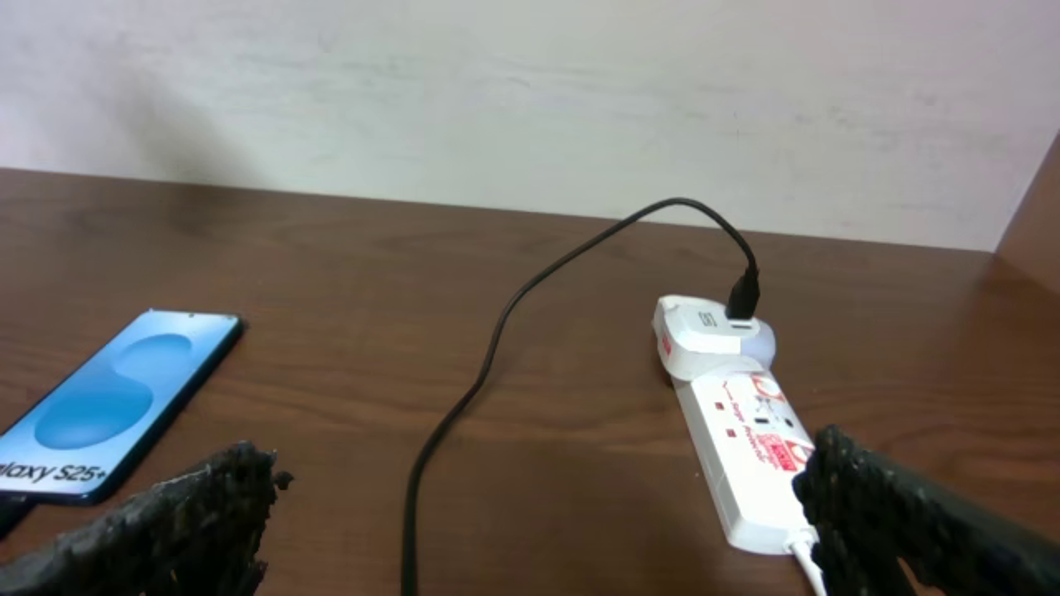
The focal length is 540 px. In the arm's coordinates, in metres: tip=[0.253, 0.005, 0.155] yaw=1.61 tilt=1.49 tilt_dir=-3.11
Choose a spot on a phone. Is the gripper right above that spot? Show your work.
Phone: at (75, 446)
Spot straight below the gripper: below the picture
Offset right in the picture ≈ -0.228 m
Offset up in the picture ≈ 0.138 m
Picture right, in the arm's axes = (cos(yaw), sin(yaw)) = (cos(1.61), sin(1.61)) = (-0.039, 0.999)
Picture up, in the arm's axes = (-sin(yaw), cos(yaw)) = (-0.999, -0.039)
Move = offset right · picture right + offset up · picture up = -0.228 · (-0.039, 0.999) + 0.138 · (-0.999, -0.039) = (-0.129, -0.233) m
Goal = tip + move = (0.253, 0.005) + (-0.129, -0.233) = (0.124, -0.228) m
Length of the move = √((-0.129)² + (-0.233)²) = 0.266 m
Lined up (within 0.02 m)? 0.266 ≥ 0.02, so no
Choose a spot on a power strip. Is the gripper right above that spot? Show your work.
Power strip: at (752, 441)
Spot straight below the gripper: below the picture
Offset right in the picture ≈ 0.133 m
Offset up in the picture ≈ 0.154 m
Picture right, in the arm's axes = (cos(yaw), sin(yaw)) = (cos(1.61), sin(1.61)) = (-0.039, 0.999)
Picture up, in the arm's axes = (-sin(yaw), cos(yaw)) = (-0.999, -0.039)
Move = offset right · picture right + offset up · picture up = 0.133 · (-0.039, 0.999) + 0.154 · (-0.999, -0.039) = (-0.159, 0.127) m
Goal = tip + move = (0.253, 0.005) + (-0.159, 0.127) = (0.094, 0.132) m
Length of the move = √((-0.159)² + 0.127²) = 0.203 m
Lined up (within 0.02 m)? 0.203 ≥ 0.02, so no
